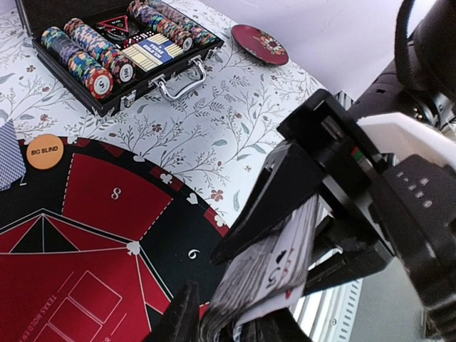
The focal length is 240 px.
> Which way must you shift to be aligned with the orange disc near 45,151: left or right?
left
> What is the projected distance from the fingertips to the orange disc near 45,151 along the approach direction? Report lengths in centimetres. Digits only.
15.5
